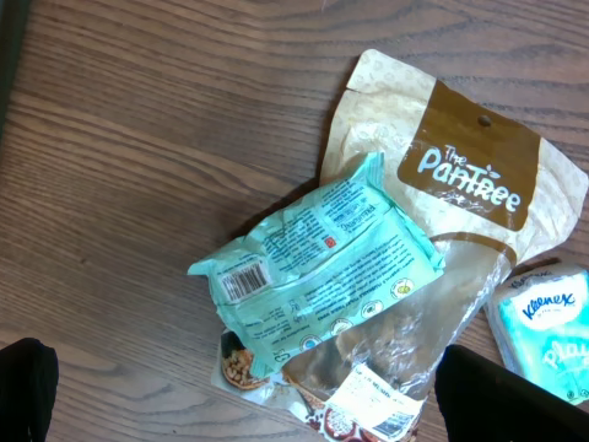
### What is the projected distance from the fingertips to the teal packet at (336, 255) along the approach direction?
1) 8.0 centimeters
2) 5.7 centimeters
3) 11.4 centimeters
3) 11.4 centimeters

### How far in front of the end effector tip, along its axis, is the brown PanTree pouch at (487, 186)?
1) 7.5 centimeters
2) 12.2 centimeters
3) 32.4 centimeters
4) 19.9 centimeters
2) 12.2 centimeters

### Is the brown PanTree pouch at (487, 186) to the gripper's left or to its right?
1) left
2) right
2) right

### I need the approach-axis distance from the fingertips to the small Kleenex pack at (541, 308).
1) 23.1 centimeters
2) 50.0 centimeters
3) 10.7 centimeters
3) 10.7 centimeters

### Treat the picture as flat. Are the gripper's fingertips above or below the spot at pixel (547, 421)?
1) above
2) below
1) above

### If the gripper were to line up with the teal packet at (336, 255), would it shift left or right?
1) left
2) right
2) right

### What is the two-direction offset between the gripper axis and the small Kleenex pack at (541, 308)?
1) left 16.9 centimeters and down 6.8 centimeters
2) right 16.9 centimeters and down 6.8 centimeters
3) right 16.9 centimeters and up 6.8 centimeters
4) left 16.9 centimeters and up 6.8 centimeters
2) right 16.9 centimeters and down 6.8 centimeters

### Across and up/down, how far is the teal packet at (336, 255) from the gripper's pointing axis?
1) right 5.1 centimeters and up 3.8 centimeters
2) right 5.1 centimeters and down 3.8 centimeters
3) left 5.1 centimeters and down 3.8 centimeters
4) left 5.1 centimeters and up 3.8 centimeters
2) right 5.1 centimeters and down 3.8 centimeters

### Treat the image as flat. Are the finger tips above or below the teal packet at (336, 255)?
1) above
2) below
2) below

